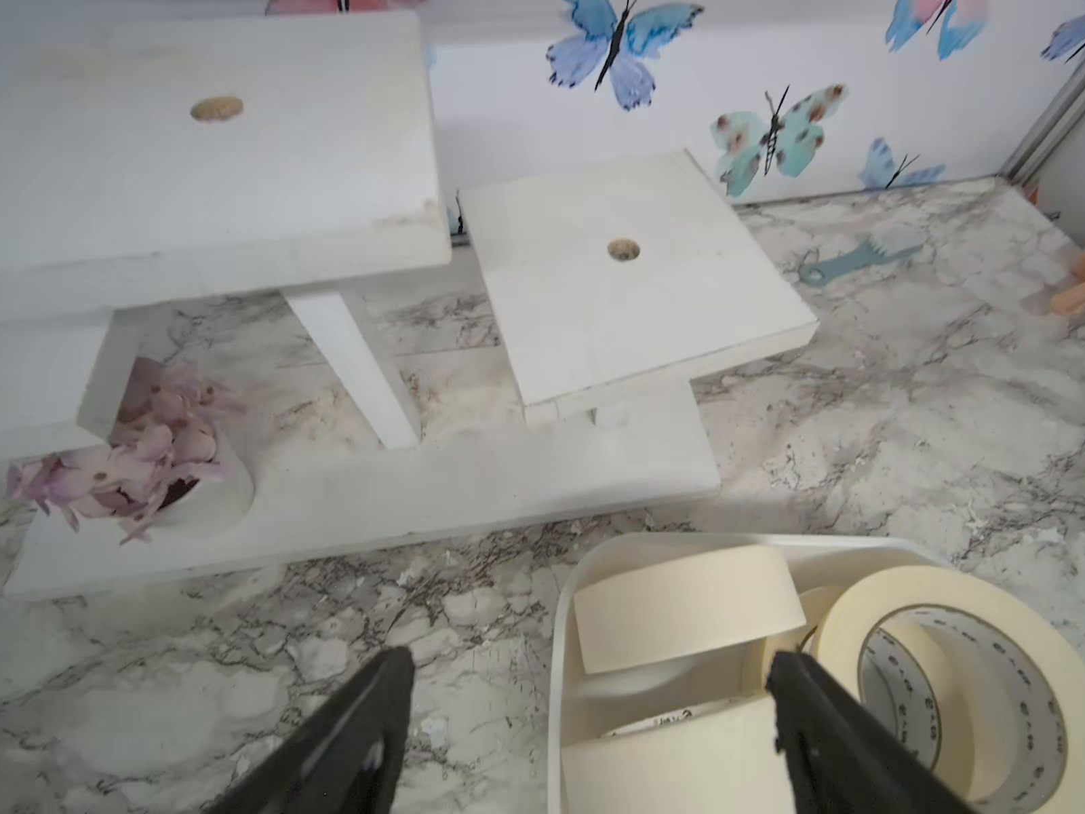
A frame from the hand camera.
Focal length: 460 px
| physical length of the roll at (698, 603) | 4.2 inches |
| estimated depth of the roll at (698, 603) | 7.8 inches |
